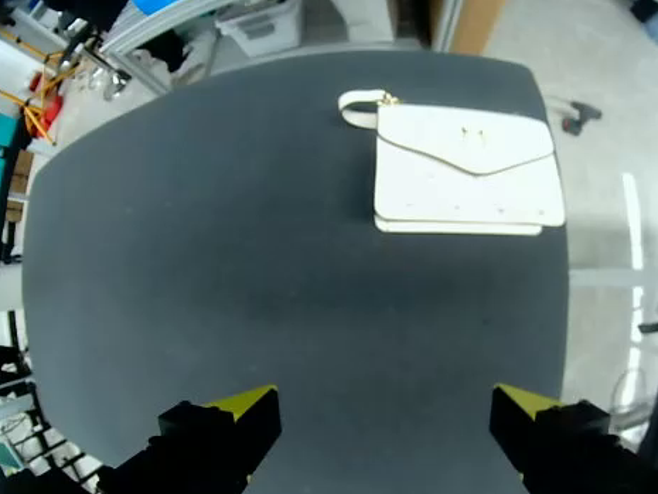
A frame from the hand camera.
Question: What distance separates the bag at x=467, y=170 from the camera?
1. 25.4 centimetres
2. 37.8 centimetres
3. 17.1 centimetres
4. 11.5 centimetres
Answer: 1.

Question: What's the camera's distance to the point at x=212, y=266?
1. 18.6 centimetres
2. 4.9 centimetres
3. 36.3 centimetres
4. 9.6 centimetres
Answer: 3.

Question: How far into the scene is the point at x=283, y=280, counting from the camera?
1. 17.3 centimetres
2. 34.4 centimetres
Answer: 2.

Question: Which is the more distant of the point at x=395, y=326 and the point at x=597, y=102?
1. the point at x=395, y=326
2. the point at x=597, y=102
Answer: 2.

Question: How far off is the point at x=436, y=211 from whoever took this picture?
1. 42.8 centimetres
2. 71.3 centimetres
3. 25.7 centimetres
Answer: 3.

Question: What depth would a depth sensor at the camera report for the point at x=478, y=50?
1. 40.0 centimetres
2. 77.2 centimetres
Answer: 2.

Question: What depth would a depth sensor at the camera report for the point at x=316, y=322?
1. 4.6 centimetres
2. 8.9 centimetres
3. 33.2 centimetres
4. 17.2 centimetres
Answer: 3.

